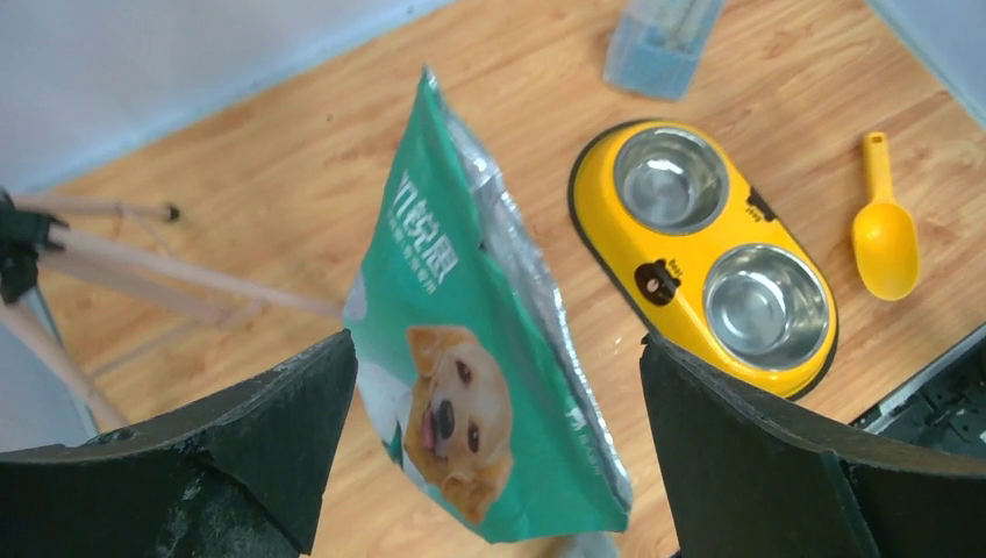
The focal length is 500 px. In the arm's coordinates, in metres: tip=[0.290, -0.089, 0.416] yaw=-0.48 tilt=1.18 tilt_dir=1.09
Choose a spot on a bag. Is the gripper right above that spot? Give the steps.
Bag: pixel (470, 380)
Going straight down, the gripper lands at: (494, 379)
Offset right in the image ≈ -0.013 m
Offset up in the image ≈ 0.001 m
Image right, in the arm's axes = (cos(yaw), sin(yaw)) = (cos(-0.48), sin(-0.48)) = (0.887, -0.462)
Image up, in the arm's axes = (-sin(yaw), cos(yaw)) = (0.462, 0.887)
Move = offset right * image right + offset up * image up = -0.013 * (0.887, -0.462) + 0.001 * (0.462, 0.887) = (-0.011, 0.007) m
Target = tip + move = (0.290, -0.089) + (-0.011, 0.007) = (0.279, -0.082) m
Length of the move = sqrt((-0.011)^2 + 0.007^2) = 0.013 m
Lined up (within 0.02 m)? 0.013 < 0.02, so yes
